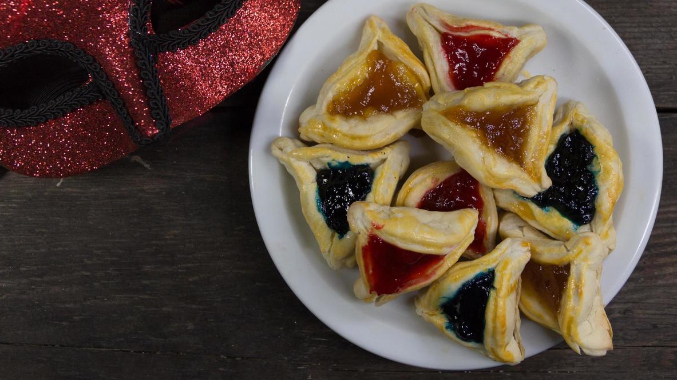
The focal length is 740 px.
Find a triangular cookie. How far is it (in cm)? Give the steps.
Pixel: (574, 180)
Edge pixels: (559, 238), (588, 111)
Apparent size = sqrt((588 - 559)**2 + (238 - 111)**2) = 130 px
Actual size ~ 5.5 cm
Depth = focal length * actual size / apparent size = 740 * 5.5 / 130 = 31.3 cm
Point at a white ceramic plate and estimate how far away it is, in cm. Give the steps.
Pixel: (562, 59)
Edge pixels: (276, 264), (606, 22)
Apparent size = sqrt((606 - 276)**2 + (264 - 22)**2) = 409 px
Actual size ~ 17.9 cm
Depth = focal length * actual size / apparent size = 740 * 17.9 / 409 = 32.4 cm
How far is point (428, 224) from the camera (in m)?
0.295
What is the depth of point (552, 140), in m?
0.314
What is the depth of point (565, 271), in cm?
30.0
